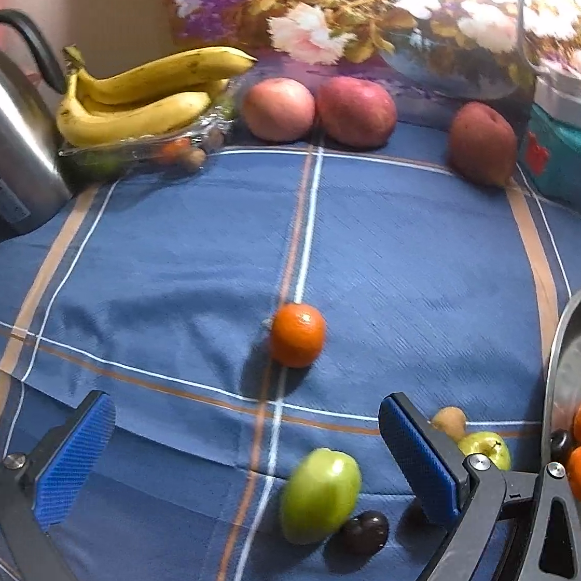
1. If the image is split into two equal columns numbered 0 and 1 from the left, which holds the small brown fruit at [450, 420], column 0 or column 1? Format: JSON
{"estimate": "column 1"}
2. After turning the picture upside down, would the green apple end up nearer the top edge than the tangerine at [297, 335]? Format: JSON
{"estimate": "yes"}
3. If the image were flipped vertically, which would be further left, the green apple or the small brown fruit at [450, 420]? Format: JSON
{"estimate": "the green apple"}
